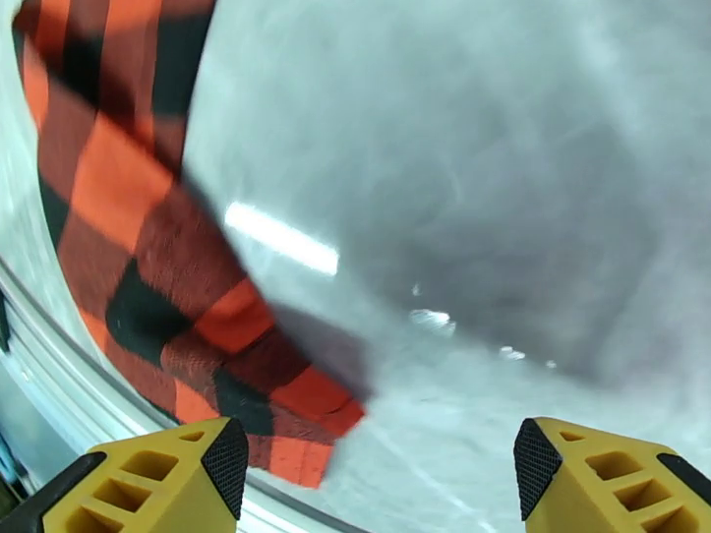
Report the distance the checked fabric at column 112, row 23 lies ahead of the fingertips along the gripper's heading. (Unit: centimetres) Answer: 8.4
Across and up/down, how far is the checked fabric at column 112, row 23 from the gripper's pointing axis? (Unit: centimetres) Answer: 10.5 left and 10.4 up
